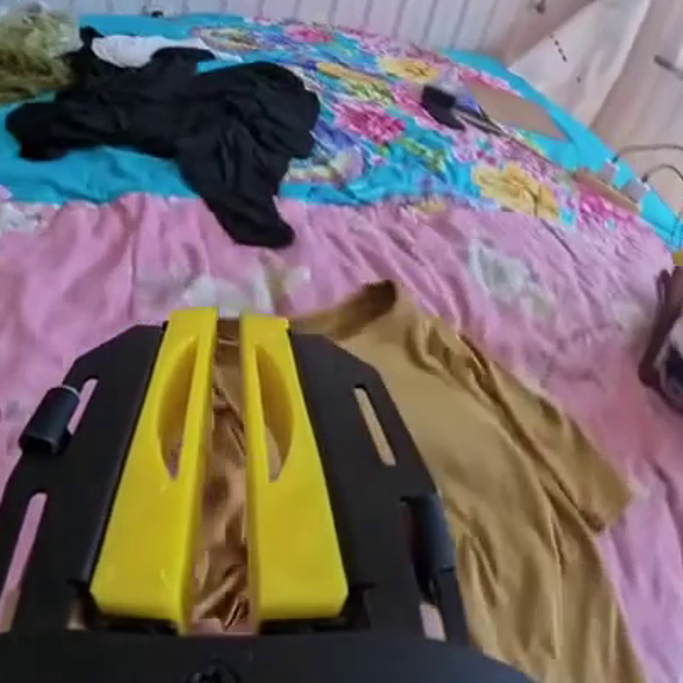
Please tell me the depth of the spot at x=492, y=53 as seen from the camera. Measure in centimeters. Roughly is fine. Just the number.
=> 193
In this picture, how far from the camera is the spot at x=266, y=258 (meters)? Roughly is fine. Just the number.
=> 0.64
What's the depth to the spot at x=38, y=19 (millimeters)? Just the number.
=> 840
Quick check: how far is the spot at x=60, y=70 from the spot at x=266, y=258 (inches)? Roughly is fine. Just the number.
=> 30
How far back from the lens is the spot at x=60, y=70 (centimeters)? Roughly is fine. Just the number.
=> 85
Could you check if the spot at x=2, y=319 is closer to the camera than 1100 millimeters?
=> yep
